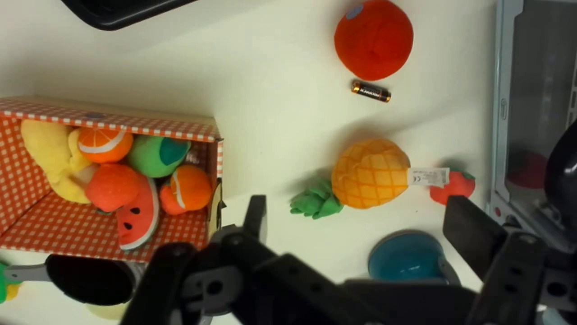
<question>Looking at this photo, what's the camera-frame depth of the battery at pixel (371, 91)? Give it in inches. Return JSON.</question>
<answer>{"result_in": 16.1}</answer>
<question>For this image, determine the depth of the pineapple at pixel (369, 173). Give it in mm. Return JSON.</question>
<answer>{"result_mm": 388}</answer>
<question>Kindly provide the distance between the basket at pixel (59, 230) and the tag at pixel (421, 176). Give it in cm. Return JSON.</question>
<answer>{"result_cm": 45.9}</answer>
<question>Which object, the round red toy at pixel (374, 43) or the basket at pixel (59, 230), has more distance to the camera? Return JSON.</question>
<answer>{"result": "basket"}</answer>
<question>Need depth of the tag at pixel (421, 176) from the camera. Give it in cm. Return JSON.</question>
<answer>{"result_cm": 39.7}</answer>
